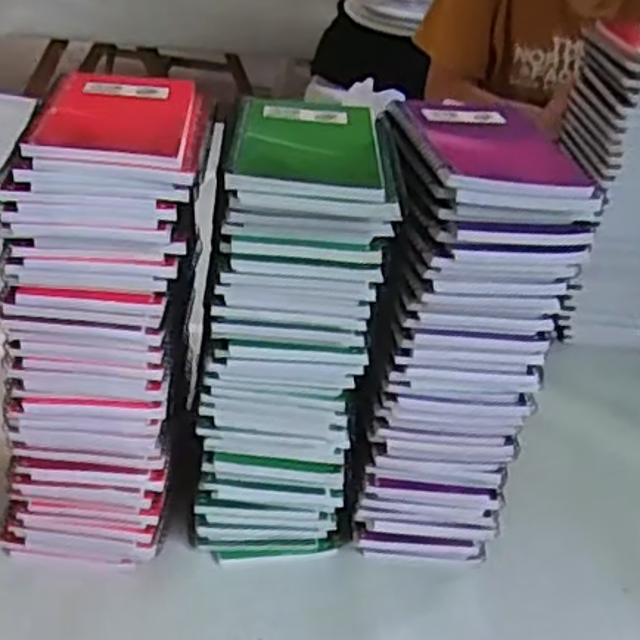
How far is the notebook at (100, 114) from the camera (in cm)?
49.3
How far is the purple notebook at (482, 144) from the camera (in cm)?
50.4
